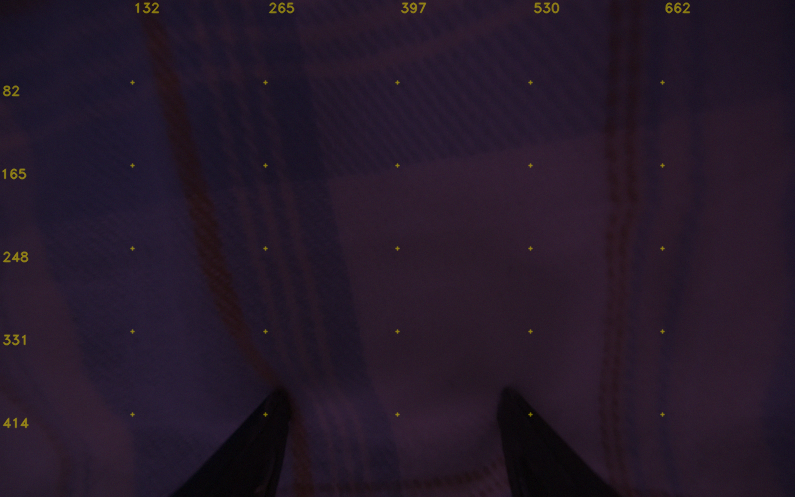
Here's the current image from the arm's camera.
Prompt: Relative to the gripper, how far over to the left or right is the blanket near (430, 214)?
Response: right: 0.010 m

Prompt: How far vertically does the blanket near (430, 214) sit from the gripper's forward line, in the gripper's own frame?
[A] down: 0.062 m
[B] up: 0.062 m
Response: [B] up: 0.062 m

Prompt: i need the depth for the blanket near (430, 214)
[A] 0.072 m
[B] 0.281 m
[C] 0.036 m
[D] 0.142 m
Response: [A] 0.072 m

